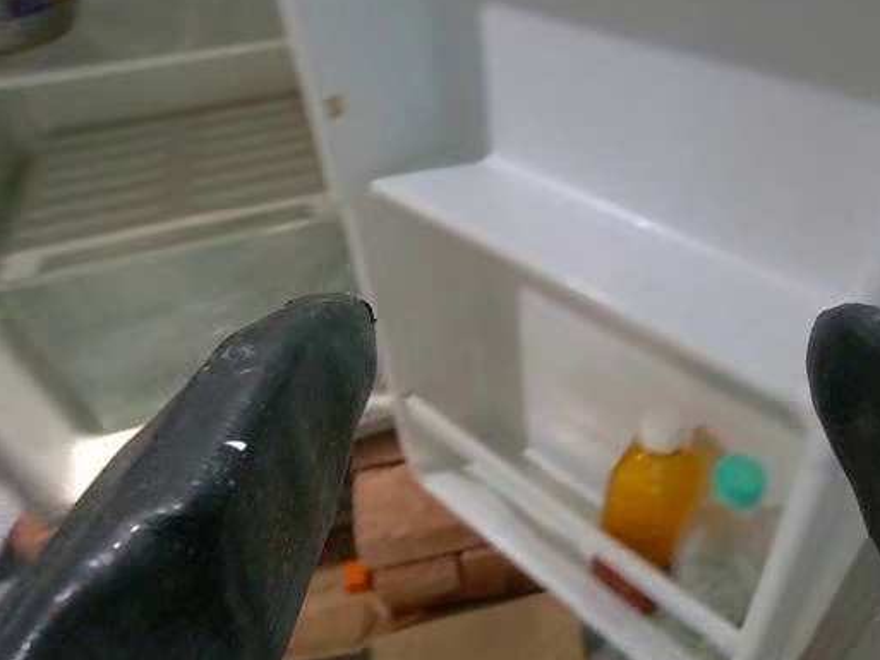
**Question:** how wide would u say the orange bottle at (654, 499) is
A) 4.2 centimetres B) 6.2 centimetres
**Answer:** B) 6.2 centimetres

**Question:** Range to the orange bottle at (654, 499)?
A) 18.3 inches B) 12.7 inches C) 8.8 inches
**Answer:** A) 18.3 inches

